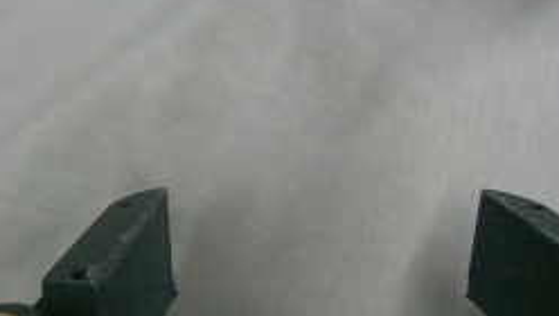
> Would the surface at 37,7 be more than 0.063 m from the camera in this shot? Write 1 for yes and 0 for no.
1
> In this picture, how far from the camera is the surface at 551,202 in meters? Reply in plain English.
That's 0.122 m.
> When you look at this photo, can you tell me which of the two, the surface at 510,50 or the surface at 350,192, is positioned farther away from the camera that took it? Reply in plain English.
The surface at 510,50 is further.
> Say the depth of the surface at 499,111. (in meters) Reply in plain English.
It's 0.137 m away.
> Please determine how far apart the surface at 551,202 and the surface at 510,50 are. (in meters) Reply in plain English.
I'd say 0.050 m.
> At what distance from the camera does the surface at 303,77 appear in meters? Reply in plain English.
About 0.140 m.
